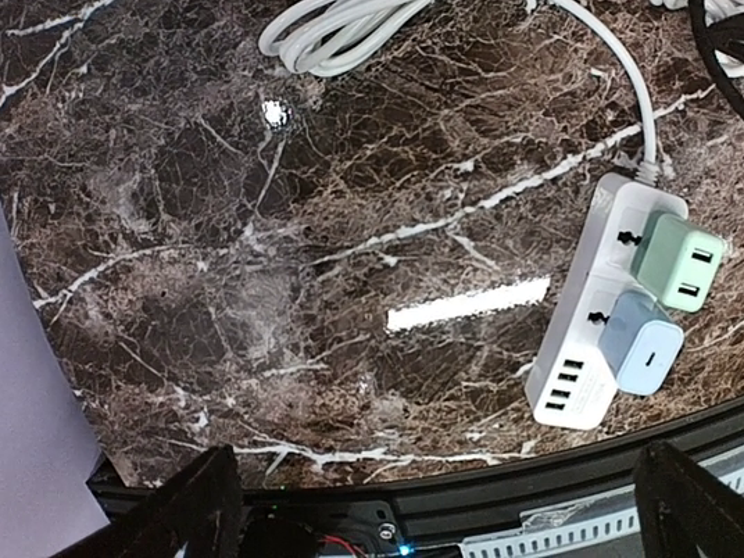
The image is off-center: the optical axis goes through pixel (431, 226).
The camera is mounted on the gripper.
**Question:** What would the camera-frame (x right, y down, z forward) coordinates of the white power strip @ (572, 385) be, in inches, if you shifted the origin to the gripper's fingertips?
**Answer:** (3.3, 1.7, 7.0)

**Question:** camera frame (x right, y down, z forward): where is the plug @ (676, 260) relative to the fingertip point, in inches?
**Answer:** (4.5, -1.5, 4.5)

